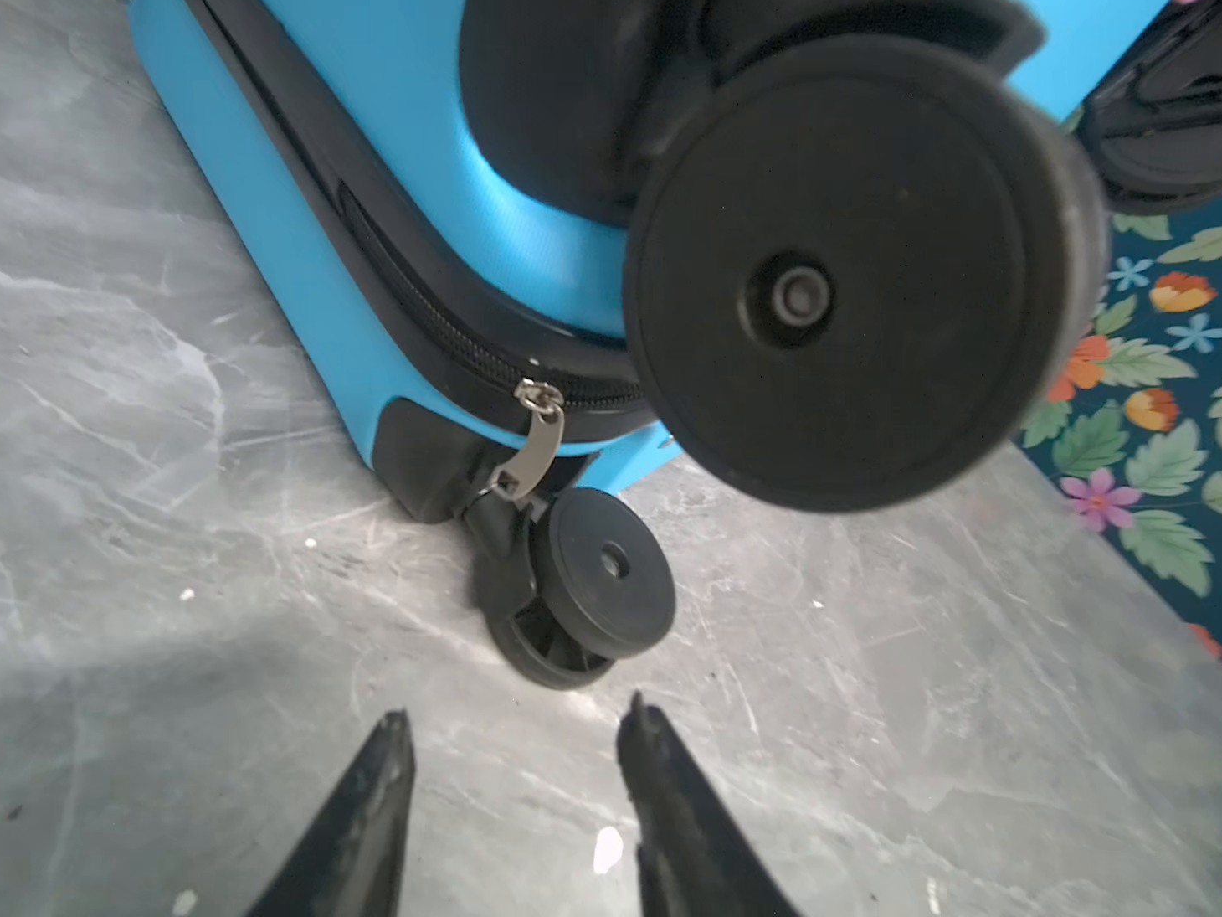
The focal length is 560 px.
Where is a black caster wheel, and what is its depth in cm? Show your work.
Location: (599, 615)
Endpoints: (520, 671), (645, 526)
Span in the image = √((645 − 520)² + (671 − 526)²) = 191 px
True span ≈ 6.7 cm
Depth = focal length × true span ÷ span in the image = 560 × 6.7 ÷ 191 = 19.6 cm
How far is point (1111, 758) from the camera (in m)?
0.326
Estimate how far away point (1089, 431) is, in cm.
57.8
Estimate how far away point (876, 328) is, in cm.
7.7
